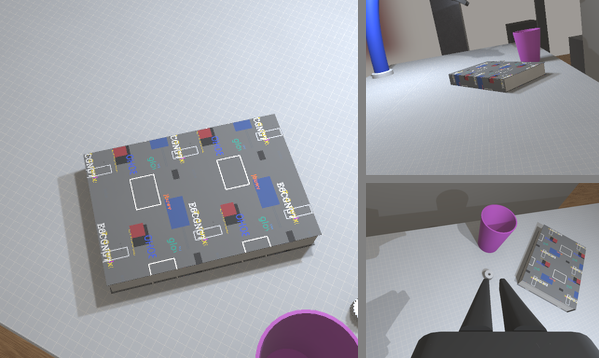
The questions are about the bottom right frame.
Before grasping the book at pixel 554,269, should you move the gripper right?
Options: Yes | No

Yes

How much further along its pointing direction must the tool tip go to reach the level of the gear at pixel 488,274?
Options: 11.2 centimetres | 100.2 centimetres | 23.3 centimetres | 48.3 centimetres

23.3 centimetres

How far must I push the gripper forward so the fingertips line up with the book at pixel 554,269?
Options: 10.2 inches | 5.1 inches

10.2 inches

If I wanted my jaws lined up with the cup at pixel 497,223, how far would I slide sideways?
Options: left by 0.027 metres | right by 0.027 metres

right by 0.027 metres

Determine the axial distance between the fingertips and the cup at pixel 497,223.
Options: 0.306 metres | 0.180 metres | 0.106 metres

0.306 metres

